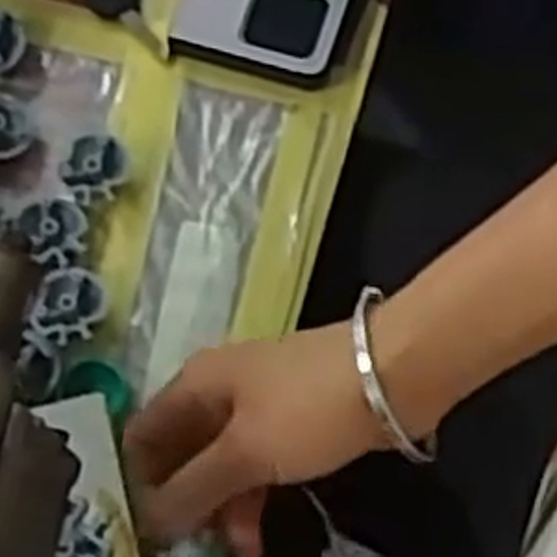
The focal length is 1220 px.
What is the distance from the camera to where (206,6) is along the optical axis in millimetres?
662

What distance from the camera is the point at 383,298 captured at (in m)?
0.44

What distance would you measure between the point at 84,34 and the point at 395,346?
0.34 m

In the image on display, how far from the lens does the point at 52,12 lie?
0.68 m

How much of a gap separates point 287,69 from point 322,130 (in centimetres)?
3.8

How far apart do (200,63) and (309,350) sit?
269 millimetres

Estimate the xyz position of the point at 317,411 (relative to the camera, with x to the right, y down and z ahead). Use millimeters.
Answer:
(13, 46, 423)

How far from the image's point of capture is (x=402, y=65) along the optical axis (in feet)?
3.72

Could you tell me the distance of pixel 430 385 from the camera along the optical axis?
0.42 m

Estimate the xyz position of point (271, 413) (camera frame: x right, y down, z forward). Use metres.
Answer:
(-0.003, 0.047, 0.427)

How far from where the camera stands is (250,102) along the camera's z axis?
0.66 meters

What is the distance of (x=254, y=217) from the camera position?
0.65 m

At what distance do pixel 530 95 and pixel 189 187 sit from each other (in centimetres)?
58.0

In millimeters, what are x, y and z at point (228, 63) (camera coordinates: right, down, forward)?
(-27, -118, 663)

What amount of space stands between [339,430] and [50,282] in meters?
0.24

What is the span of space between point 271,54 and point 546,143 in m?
0.57

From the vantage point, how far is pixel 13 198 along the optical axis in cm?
64.6

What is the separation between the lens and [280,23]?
0.66 meters
